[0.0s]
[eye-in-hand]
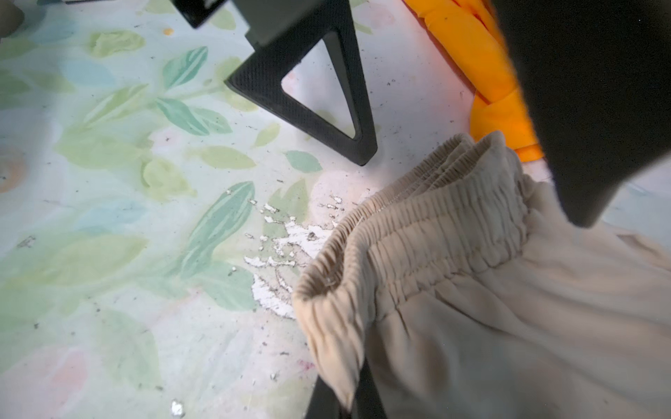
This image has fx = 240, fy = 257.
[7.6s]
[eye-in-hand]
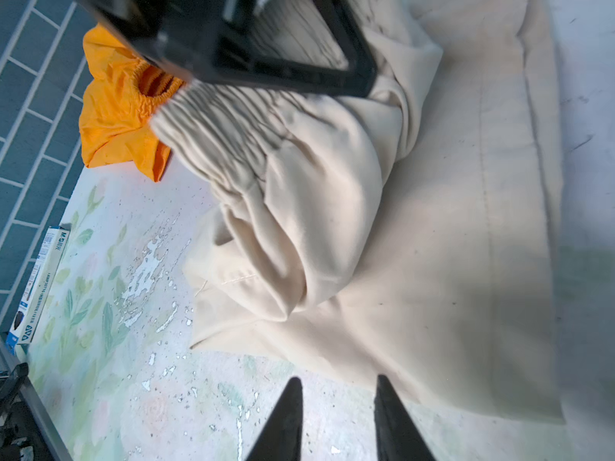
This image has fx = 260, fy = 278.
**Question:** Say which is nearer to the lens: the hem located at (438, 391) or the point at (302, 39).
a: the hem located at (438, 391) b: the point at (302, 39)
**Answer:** b: the point at (302, 39)

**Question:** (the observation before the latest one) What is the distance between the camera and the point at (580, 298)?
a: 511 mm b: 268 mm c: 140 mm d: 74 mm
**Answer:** c: 140 mm

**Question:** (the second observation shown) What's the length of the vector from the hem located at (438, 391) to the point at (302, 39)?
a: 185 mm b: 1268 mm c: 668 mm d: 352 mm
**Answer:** a: 185 mm

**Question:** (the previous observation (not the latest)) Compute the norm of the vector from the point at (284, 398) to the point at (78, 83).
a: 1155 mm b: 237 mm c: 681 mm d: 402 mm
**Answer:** b: 237 mm

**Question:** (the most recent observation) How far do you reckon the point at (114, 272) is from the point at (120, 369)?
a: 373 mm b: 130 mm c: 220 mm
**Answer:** b: 130 mm

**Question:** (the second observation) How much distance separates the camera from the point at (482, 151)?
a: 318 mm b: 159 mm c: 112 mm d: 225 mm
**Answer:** b: 159 mm

